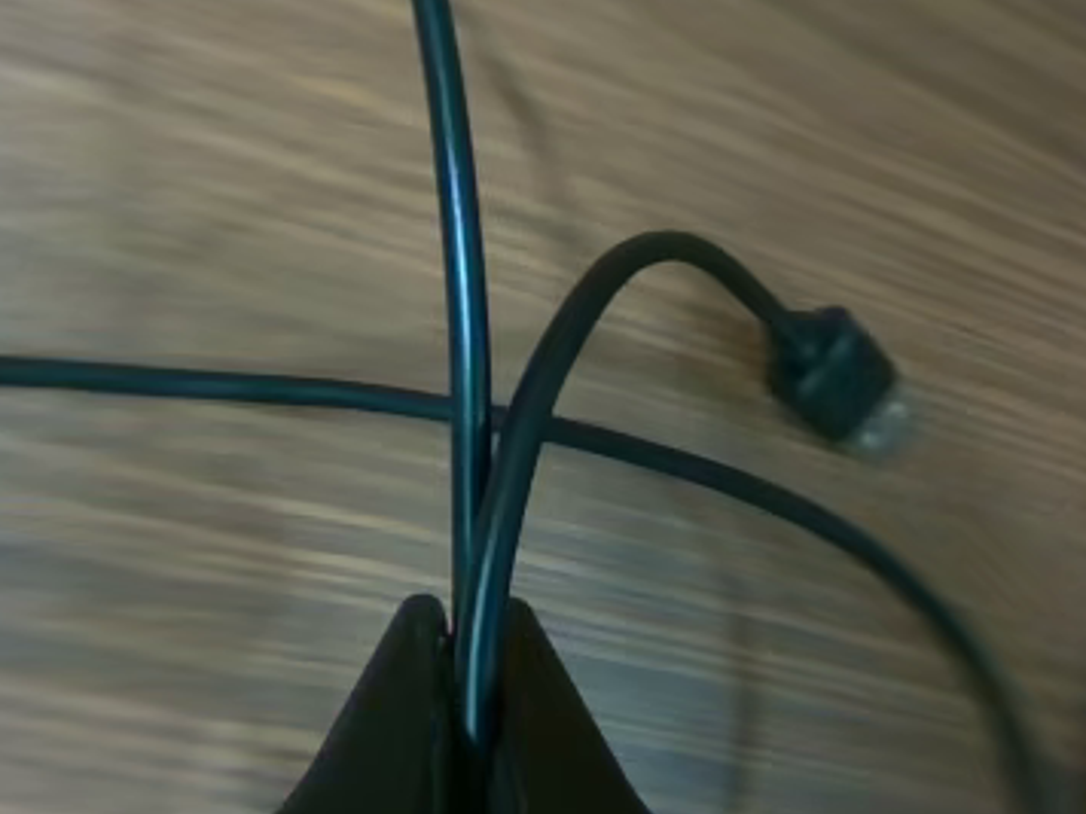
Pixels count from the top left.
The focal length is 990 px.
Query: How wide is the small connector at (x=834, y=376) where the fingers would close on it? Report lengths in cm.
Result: 1.7cm
